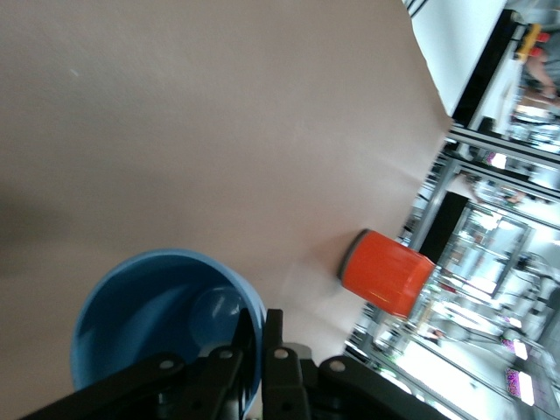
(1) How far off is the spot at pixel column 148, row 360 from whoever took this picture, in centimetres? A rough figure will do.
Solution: I'd estimate 11 cm.
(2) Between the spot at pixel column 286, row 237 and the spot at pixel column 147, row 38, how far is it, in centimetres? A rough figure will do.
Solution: Approximately 39 cm.
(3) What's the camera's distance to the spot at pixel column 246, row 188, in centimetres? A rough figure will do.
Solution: Approximately 45 cm.
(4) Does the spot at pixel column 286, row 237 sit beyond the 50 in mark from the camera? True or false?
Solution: False
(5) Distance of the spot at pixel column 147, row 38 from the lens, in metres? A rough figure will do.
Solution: Roughly 0.27 m from the viewpoint.
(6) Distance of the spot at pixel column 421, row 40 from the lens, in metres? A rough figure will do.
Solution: Its depth is about 0.70 m.
